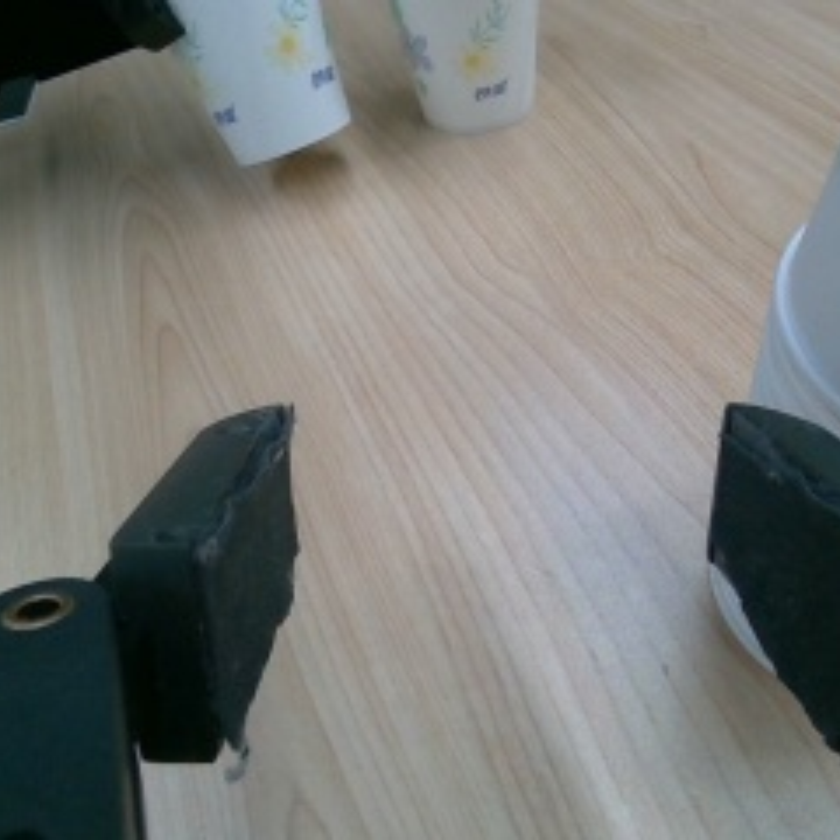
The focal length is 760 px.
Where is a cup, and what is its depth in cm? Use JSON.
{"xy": [467, 36], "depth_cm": 30.5}
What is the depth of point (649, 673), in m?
0.186
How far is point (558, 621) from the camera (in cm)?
19.8
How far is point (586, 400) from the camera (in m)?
0.240
